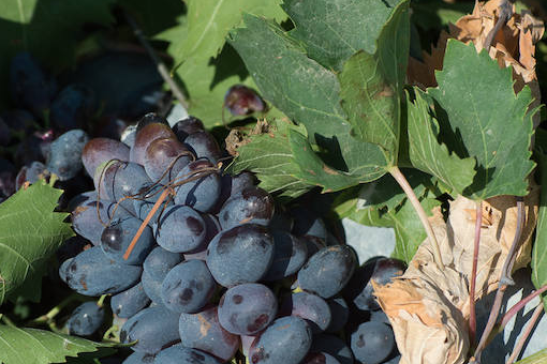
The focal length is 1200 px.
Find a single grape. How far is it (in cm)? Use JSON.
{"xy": [240, 254], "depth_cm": 39.9}
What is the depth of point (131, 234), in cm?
41.5
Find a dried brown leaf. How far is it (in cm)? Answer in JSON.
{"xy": [448, 289], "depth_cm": 40.4}
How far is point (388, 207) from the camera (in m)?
0.450
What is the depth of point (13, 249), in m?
0.417
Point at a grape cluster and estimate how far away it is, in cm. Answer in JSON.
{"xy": [200, 319], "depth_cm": 41.0}
